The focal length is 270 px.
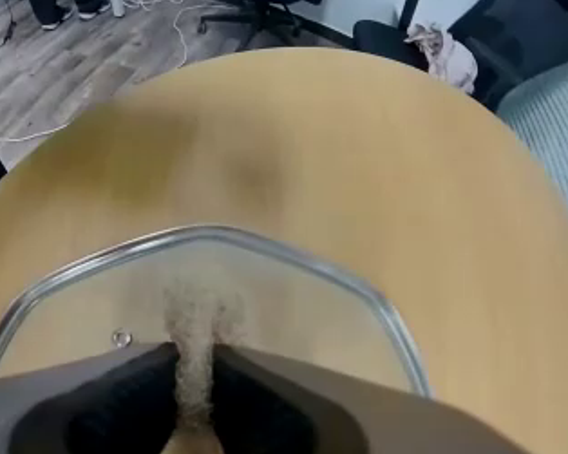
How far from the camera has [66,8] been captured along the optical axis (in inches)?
40.62

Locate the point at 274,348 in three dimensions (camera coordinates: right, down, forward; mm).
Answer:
(-3, 72, 159)

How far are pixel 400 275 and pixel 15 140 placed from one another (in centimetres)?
136.4

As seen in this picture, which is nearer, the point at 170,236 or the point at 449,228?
the point at 170,236

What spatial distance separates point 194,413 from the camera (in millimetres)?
96

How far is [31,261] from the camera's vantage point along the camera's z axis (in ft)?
0.394

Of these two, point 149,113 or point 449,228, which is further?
point 449,228

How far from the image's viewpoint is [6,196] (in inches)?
4.85

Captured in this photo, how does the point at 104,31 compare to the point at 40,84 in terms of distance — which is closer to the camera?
the point at 40,84

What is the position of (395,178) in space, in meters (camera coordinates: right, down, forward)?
(0.101, -0.042, 0.250)

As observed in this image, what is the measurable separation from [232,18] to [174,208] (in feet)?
5.709

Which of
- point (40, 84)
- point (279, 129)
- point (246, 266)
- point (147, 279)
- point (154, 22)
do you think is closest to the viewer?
point (147, 279)

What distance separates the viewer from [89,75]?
0.979m

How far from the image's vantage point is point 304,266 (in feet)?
0.595

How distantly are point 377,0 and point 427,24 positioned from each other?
0.622 meters

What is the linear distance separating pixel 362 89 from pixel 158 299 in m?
0.289

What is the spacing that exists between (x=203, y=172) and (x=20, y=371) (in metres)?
0.175

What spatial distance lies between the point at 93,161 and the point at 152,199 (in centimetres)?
5.5

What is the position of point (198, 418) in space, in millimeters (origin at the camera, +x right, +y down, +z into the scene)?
(-30, 80, 97)

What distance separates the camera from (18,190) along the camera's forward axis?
128 millimetres

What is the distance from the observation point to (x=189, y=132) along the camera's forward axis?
19.1cm

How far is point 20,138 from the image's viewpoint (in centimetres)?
75.9

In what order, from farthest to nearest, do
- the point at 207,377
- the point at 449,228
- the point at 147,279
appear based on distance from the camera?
the point at 449,228 → the point at 147,279 → the point at 207,377
